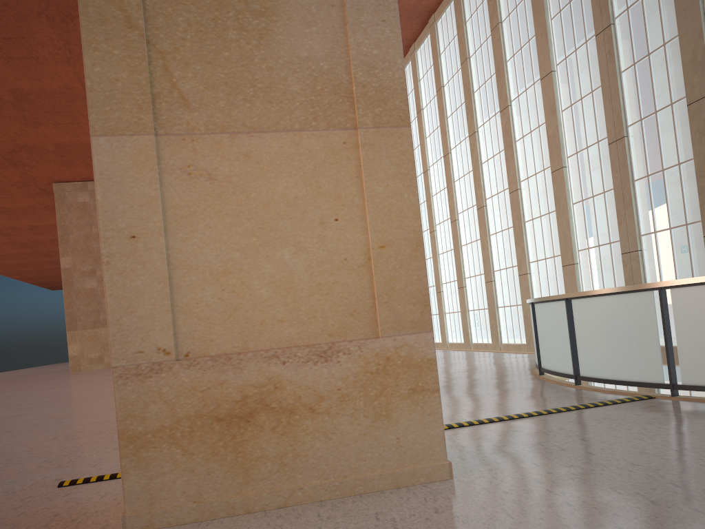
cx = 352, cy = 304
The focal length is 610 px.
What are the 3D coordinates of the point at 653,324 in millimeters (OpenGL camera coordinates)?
(4667, -315, -9462)

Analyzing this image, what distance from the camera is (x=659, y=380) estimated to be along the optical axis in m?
9.45

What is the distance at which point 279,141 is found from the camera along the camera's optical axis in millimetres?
5845

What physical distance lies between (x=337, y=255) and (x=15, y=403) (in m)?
21.5

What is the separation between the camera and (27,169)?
50999 mm

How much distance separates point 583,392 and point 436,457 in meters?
5.68

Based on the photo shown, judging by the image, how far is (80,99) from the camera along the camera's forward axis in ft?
125

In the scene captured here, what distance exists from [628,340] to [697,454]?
4269mm

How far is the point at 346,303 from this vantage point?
5.90 m

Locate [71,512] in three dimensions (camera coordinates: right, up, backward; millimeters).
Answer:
(-2871, -2124, -6234)

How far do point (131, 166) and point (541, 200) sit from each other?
2067cm

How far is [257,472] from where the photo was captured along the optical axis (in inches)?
220

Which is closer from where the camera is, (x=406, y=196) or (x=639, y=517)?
(x=639, y=517)

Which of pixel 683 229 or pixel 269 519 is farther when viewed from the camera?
pixel 683 229

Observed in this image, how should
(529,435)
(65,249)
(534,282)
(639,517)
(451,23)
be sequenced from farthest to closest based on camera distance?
(65,249) > (451,23) > (534,282) > (529,435) > (639,517)

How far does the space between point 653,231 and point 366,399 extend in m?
15.2

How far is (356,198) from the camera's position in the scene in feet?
19.6

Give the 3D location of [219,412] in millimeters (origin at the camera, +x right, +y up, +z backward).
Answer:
(-1208, -989, -5555)

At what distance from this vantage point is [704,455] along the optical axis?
19.3 ft

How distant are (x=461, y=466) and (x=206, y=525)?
2674mm

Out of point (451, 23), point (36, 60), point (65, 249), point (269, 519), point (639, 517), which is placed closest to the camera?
point (639, 517)

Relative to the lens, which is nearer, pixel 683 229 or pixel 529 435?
pixel 529 435

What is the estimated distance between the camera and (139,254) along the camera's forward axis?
5.47m
